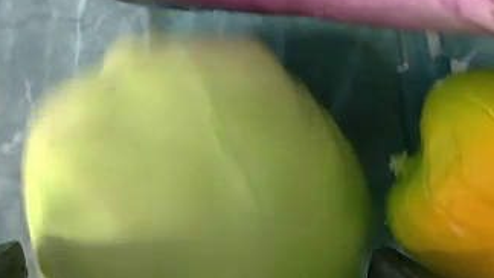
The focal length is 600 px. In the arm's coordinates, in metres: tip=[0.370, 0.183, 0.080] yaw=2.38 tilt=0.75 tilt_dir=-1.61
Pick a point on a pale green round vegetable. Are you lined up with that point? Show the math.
Pale green round vegetable: at (198, 203)
Going straight down, the gripper lands at: (191, 259)
Offset right in the picture ≈ 0.011 m
Offset up in the picture ≈ 0.022 m
Picture right, in the arm's axes = (cos(yaw), sin(yaw)) = (cos(2.38), sin(2.38)) = (-0.724, 0.690)
Picture up, in the arm's axes = (-sin(yaw), cos(yaw)) = (-0.690, -0.724)
Move = offset right × picture right + offset up × picture up = 0.011 × (-0.724, 0.690) + 0.022 × (-0.690, -0.724) = (-0.023, -0.008) m
New position = tip + move = (0.370, 0.183) + (-0.023, -0.008) = (0.347, 0.175) m
Length of the move = √((-0.023)² + (-0.008)²) = 0.024 m
Lined up (within 0.02 m)? 0.024 ≥ 0.02, so no
